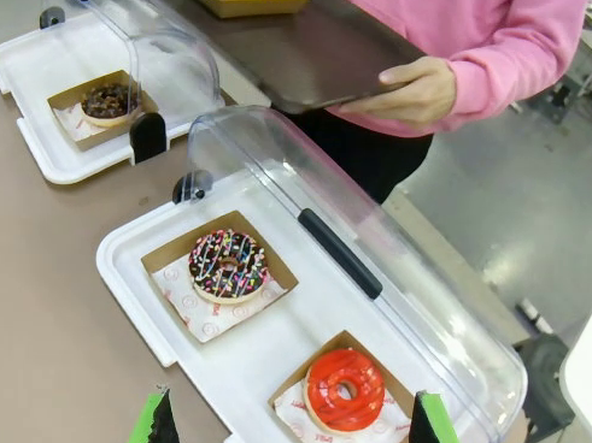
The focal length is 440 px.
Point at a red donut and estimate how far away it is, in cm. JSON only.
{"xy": [346, 370], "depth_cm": 47.1}
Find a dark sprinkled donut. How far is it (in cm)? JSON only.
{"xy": [105, 101], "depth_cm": 60.6}
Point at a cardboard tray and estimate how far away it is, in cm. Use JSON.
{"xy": [344, 340], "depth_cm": 49.5}
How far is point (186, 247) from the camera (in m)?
0.527
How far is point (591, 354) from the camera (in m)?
0.641
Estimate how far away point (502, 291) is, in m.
1.915
